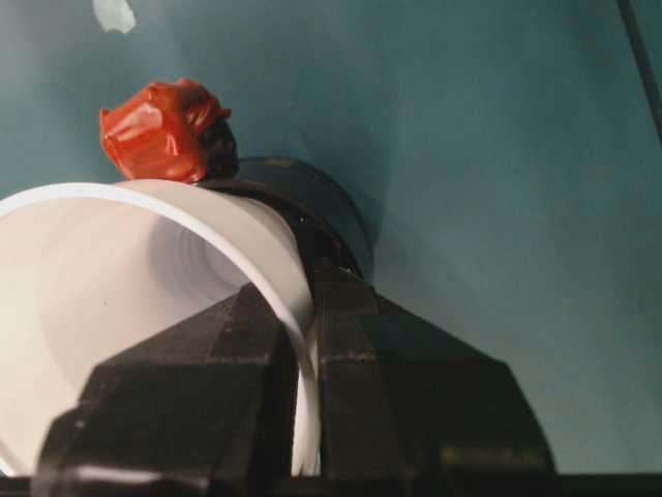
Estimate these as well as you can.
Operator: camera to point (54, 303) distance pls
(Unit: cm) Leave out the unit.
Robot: 13.9
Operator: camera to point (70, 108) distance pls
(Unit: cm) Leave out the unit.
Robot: 22.4
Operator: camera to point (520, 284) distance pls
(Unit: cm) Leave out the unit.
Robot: 23.3
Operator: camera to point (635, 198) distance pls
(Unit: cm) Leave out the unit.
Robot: 22.1
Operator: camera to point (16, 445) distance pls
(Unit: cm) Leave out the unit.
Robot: 12.9
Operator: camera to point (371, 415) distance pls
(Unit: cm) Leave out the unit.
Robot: 6.3
